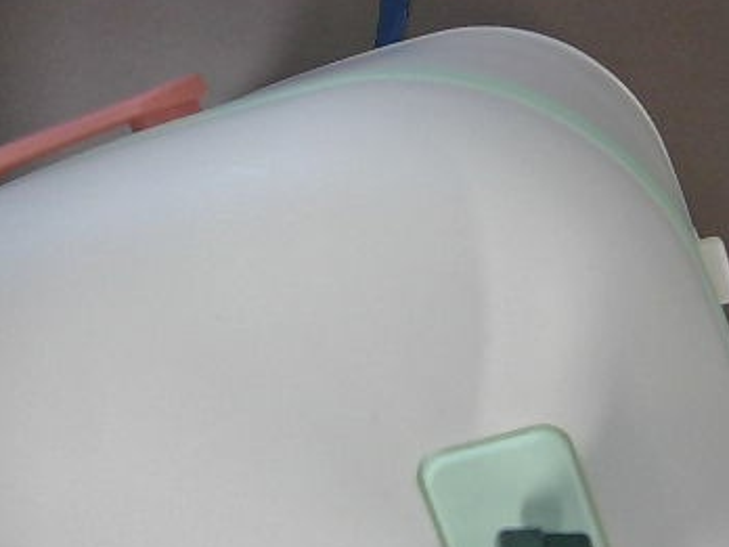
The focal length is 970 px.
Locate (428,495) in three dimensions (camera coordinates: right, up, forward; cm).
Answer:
(1.0, -3.6, 15.9)

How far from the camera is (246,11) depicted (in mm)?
331

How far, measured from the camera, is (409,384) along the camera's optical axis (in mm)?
154

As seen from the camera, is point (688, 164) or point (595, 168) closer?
point (595, 168)

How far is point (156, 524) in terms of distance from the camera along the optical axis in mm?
173

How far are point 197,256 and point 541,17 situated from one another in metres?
0.18

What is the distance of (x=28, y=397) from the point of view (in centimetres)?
17.2

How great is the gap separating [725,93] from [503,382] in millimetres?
189

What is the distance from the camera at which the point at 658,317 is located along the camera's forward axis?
15.2 cm

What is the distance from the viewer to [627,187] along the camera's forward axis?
158 mm

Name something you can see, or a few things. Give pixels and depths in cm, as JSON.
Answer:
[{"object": "green button", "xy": [499, 493], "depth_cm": 15.6}]

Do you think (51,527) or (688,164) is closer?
(51,527)

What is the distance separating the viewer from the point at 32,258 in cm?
17.0

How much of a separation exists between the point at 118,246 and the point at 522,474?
76 millimetres

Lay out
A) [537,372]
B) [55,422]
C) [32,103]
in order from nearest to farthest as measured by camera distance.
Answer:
[537,372] < [55,422] < [32,103]

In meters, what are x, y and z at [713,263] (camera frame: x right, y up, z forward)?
(0.089, 0.002, 0.239)

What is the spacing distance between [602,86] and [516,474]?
0.488ft

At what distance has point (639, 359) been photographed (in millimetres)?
151
